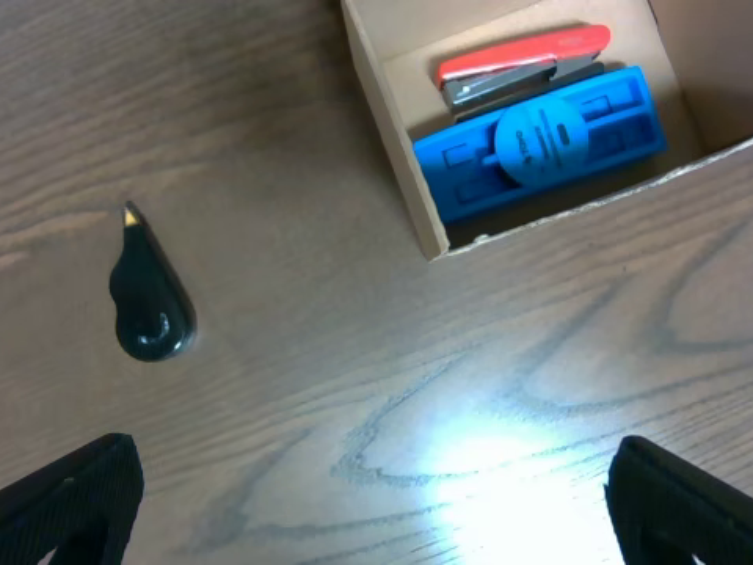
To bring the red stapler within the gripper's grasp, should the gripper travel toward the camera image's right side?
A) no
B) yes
B
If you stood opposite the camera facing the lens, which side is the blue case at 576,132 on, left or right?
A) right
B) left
B
